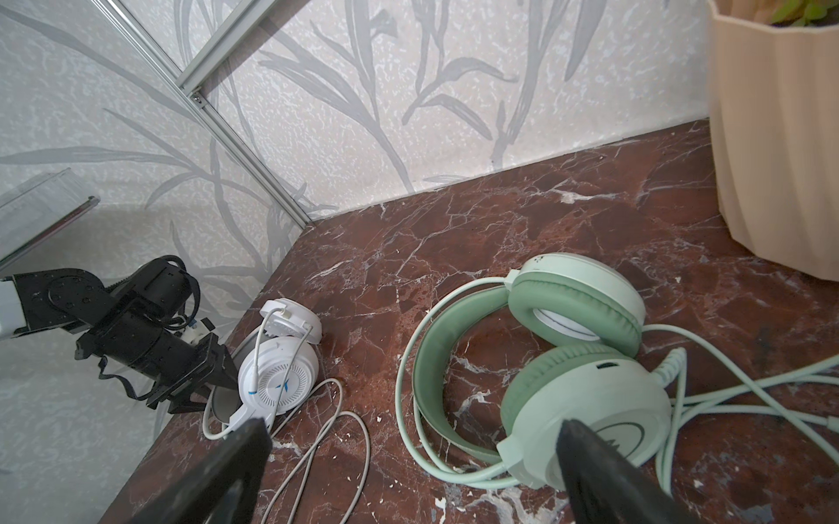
Prompt: When listing objects in order starting from the image's right edge, does the mint ear cup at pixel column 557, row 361 come before or after the gripper?
Response: before

Prompt: Which side of the gripper, left or right, faces toward the mint ear cup in the camera image?
Response: right

